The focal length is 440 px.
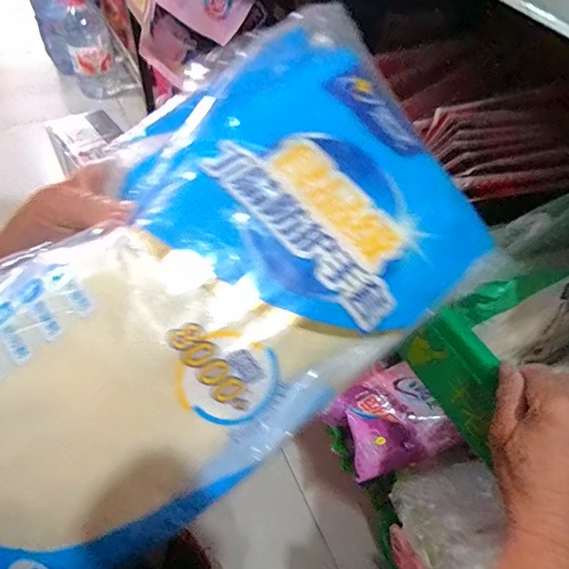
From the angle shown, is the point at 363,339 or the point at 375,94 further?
the point at 375,94

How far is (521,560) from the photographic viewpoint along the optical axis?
26.3 cm

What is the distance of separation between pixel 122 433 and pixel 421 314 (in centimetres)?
17.4

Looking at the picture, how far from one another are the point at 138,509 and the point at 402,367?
1.778ft

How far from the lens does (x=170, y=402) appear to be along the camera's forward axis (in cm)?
20.5

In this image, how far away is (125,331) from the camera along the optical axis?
0.679ft

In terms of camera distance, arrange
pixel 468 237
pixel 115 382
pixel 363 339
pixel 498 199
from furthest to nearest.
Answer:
pixel 498 199 → pixel 468 237 → pixel 363 339 → pixel 115 382

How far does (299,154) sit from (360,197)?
0.135ft

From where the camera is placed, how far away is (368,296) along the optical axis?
0.784 feet

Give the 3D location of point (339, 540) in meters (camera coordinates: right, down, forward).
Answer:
(0.109, 0.506, 0.820)

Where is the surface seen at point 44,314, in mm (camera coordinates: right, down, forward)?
(-116, 15, 209)

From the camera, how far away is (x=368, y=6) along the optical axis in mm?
616

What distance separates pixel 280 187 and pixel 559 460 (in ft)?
0.808

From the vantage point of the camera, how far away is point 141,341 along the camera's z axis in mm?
207

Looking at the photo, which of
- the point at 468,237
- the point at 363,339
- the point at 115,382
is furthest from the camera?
the point at 468,237

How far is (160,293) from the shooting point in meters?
0.214

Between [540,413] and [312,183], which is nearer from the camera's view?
[312,183]

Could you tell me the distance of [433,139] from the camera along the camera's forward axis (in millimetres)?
452

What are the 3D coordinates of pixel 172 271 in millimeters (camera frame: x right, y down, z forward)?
(-55, -5, 218)

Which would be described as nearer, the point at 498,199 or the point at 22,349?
the point at 22,349

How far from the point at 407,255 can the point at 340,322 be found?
57 millimetres

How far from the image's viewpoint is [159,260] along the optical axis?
0.719 feet

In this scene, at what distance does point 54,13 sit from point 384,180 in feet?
6.235
